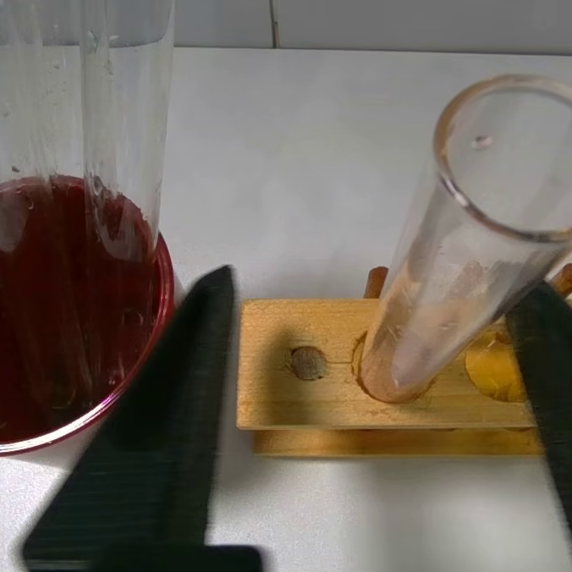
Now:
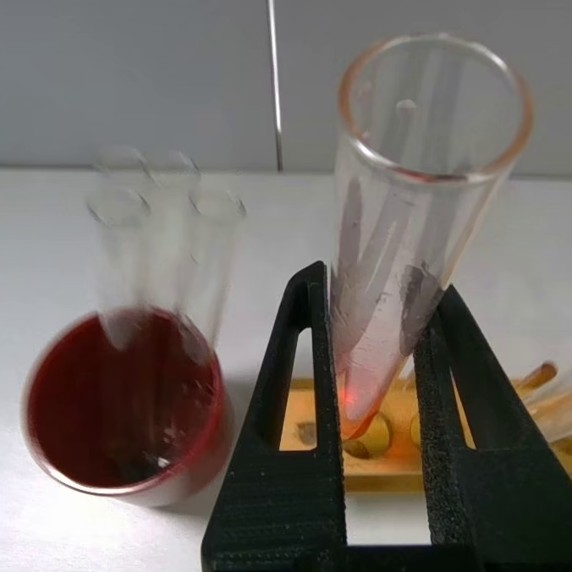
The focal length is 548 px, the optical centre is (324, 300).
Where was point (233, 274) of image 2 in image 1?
[211, 172]
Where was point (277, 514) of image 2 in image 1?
on the gripper
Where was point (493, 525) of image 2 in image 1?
on the gripper
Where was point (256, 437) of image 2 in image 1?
on the gripper
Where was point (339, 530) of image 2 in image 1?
on the gripper
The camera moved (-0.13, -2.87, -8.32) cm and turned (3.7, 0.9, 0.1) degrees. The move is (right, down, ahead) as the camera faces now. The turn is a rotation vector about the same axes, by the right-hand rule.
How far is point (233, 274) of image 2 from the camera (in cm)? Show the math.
Match in image 1: (211, 172)
Lens distortion: small
Corrected for the turn = (211, 172) rotated by (-3.7, -0.9, -0.1) degrees = (203, 209)
Shift in y = 209 - 274 = -65 px
Pixels from centre = 209 - 300 = -91 px
Depth = (focal length * move down - pixels from centre * move ahead) / shift = (548 * (-2.87) - (-91) * (-8.32)) / (-65) = (-1572.76 - 757.12) / (-65) = -2329.88 / (-65) = 35.8 cm
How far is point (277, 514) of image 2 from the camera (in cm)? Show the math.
Match in image 1: it moves with the camera, so can't triangulate
Depth ~ 7.3 cm
